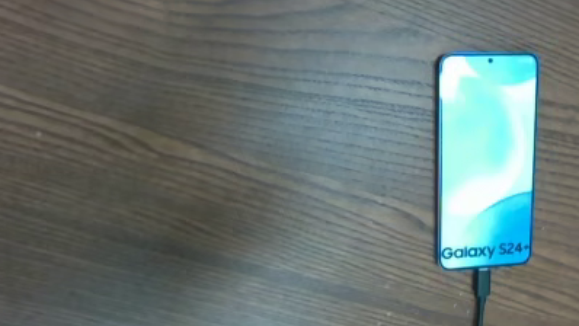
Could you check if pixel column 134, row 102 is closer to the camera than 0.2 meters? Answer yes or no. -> no
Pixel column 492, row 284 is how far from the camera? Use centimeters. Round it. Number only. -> 35
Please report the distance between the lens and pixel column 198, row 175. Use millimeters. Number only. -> 330
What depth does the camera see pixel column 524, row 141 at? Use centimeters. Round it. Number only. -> 34
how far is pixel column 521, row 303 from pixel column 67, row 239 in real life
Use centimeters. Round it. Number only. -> 34
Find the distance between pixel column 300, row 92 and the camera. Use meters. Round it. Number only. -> 0.33
